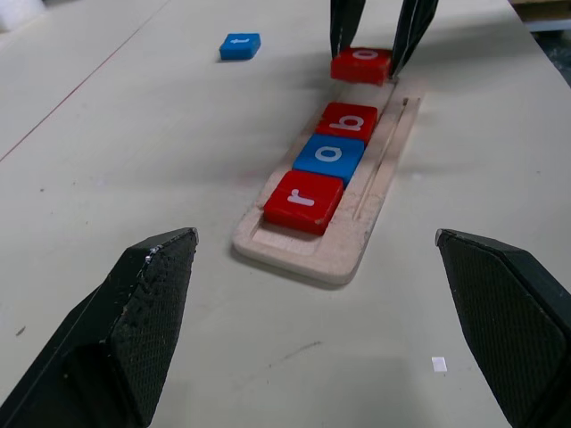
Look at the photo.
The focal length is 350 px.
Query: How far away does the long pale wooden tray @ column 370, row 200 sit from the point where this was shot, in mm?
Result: I'd estimate 183 millimetres.
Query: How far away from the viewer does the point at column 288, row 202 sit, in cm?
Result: Depth: 17.8 centimetres.
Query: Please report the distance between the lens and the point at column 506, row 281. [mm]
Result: 72 millimetres.
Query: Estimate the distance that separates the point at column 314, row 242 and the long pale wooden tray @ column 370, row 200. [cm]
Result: 3.9 centimetres
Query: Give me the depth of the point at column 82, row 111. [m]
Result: I'd estimate 0.304 metres.
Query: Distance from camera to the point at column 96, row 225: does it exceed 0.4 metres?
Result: no
